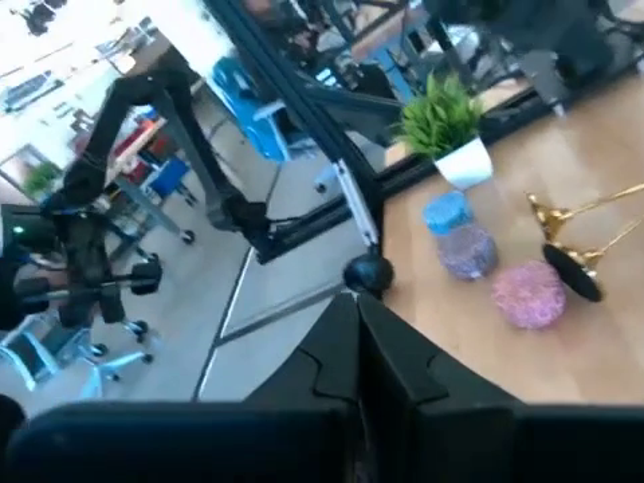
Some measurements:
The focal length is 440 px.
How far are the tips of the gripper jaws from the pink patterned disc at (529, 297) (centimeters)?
around 33.8 cm
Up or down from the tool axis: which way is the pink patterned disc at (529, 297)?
down
